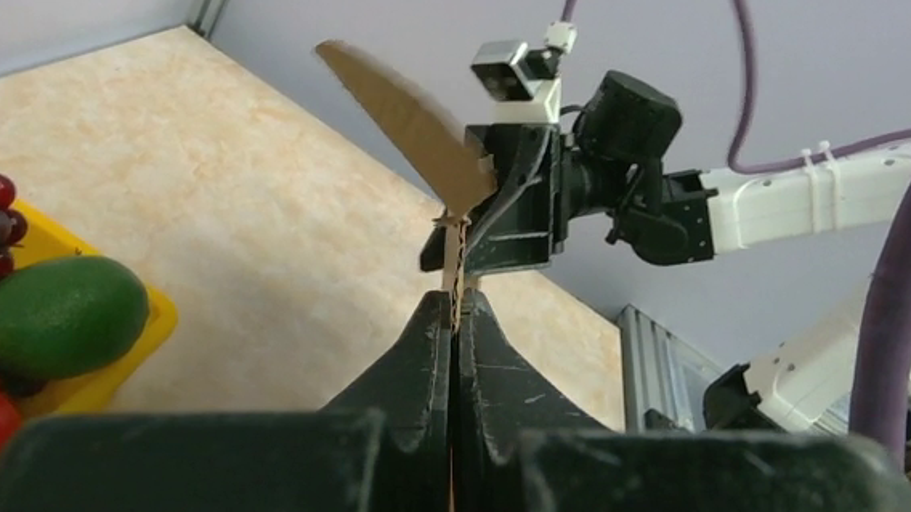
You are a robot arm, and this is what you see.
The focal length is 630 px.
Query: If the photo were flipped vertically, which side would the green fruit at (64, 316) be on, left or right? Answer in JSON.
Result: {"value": "left"}
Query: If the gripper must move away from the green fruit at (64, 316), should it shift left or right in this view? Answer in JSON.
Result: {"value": "right"}
